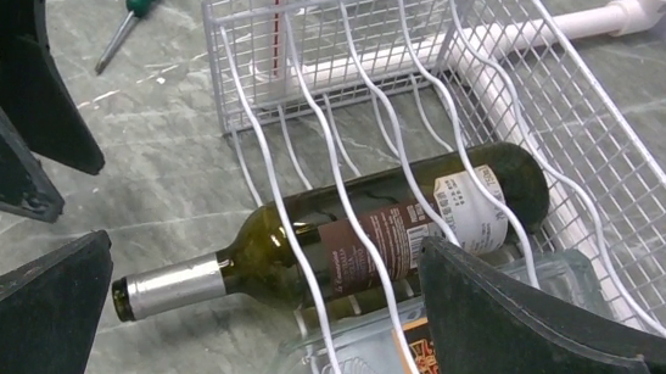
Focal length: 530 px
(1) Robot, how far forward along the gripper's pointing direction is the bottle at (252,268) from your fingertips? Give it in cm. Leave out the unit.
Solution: 9.0
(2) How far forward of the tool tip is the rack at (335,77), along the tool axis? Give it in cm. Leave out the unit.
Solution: 26.9
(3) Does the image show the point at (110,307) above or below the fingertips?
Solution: below
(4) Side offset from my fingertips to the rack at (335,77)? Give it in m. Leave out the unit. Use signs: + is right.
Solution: 0.049
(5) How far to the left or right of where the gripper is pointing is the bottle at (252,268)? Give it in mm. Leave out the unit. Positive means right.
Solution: -13
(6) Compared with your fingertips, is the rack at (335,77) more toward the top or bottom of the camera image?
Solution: top
